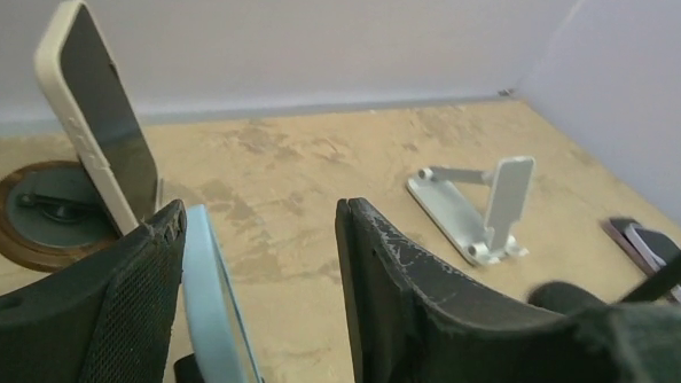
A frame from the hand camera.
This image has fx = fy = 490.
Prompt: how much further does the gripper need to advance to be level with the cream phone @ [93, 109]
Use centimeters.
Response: Something like 10.1 cm.

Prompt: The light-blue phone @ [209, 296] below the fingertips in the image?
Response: Yes.

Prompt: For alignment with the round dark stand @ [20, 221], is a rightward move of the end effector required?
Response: No.

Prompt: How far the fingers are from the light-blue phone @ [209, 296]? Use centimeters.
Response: 3.4 cm, roughly.

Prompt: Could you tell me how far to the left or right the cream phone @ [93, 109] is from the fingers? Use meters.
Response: Best guess: 0.100 m to the left.

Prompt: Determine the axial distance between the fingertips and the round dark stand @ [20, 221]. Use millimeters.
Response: About 79 mm, forward only.

